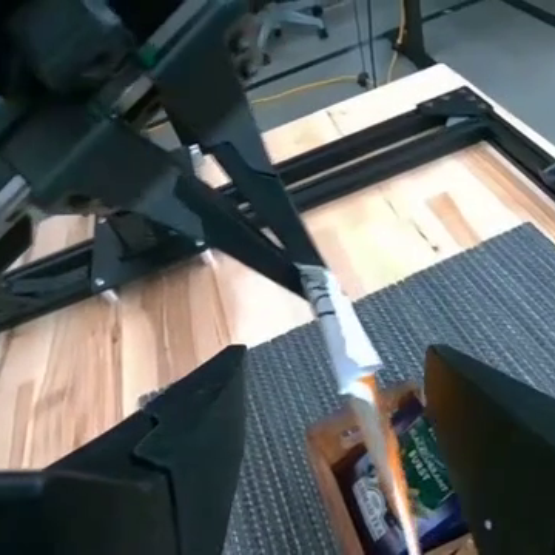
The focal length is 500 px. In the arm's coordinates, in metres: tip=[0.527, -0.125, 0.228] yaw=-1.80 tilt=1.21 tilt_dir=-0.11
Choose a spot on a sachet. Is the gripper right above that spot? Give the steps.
Sachet: at (344, 347)
Where the gripper would land: (343, 364)
Offset right in the picture ≈ 0.001 m
Offset up in the picture ≈ 0.002 m
Picture right, in the arm's axes = (cos(yaw), sin(yaw)) = (cos(-1.80), sin(-1.80)) = (-0.227, -0.974)
Picture up, in the arm's axes = (-sin(yaw), cos(yaw)) = (0.974, -0.227)
Move = offset right * picture right + offset up * picture up = 0.001 * (-0.227, -0.974) + 0.002 * (0.974, -0.227) = (0.002, -0.001) m
Goal = tip + move = (0.527, -0.125) + (0.002, -0.001) = (0.529, -0.126) m
Distance to move = sqrt(0.002^2 + (-0.001)^2) = 0.002 m
Lined up (within 0.02 m)? 0.002 < 0.02, so yes
